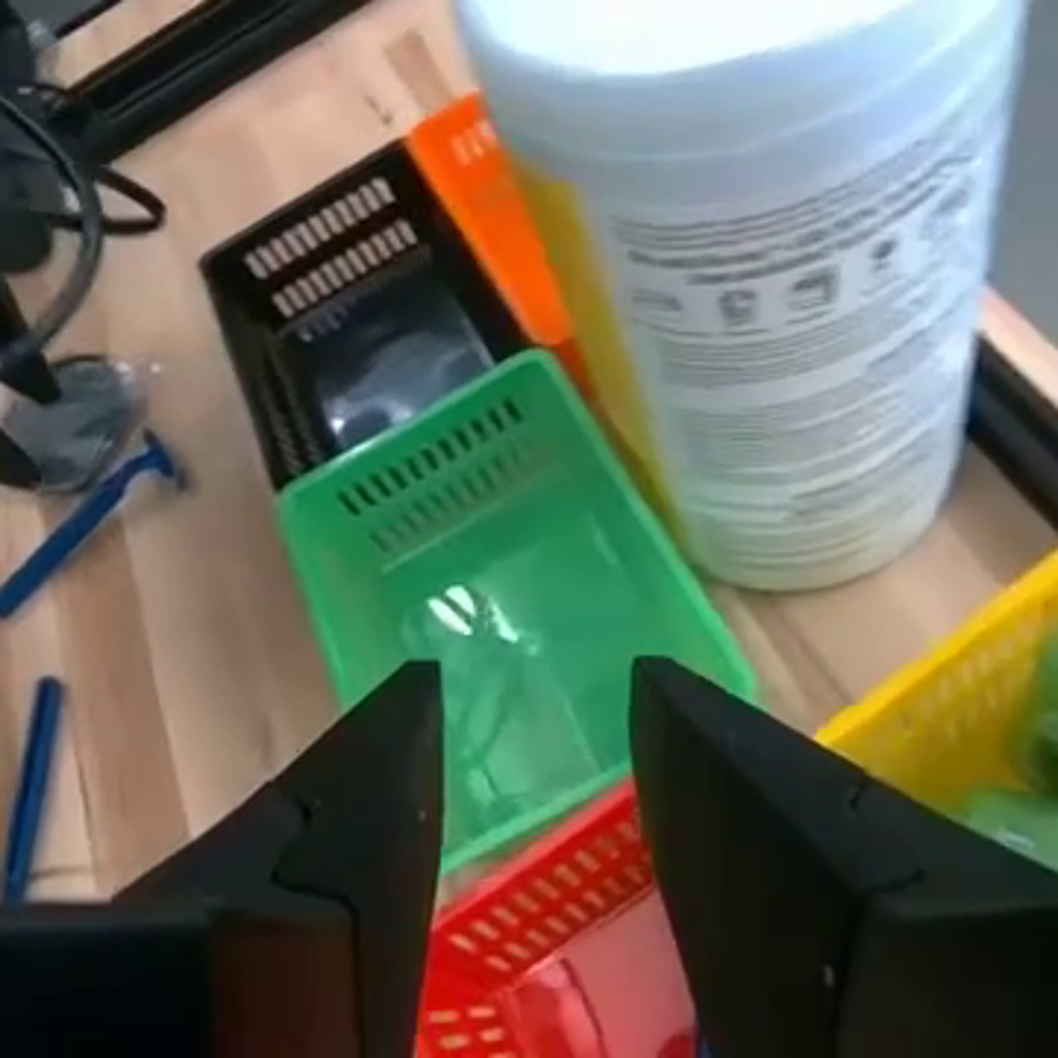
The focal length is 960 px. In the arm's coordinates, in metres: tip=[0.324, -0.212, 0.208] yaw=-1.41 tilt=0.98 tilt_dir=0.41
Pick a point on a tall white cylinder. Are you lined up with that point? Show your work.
Tall white cylinder: at (794, 265)
Where the gripper would land if lowered straight down: (747, 965)
Gap right in the picture ≈ 0.042 m
Gap up in the picture ≈ 0.105 m
Picture right, in the arm's axes = (cos(yaw), sin(yaw)) = (cos(-1.41), sin(-1.41)) = (0.160, -0.987)
Picture up, in the arm's axes = (-sin(yaw), cos(yaw)) = (0.987, 0.160)
Move = gap right × picture right + gap up × picture up = 0.042 × (0.160, -0.987) + 0.105 × (0.987, 0.160) = (0.110, -0.025) m
Goal = tip + move = (0.324, -0.212) + (0.110, -0.025) = (0.434, -0.237) m
Distance to move = √(0.110² + (-0.025)²) = 0.113 m
Lined up (within 0.02 m)? 0.113 ≥ 0.02, so no
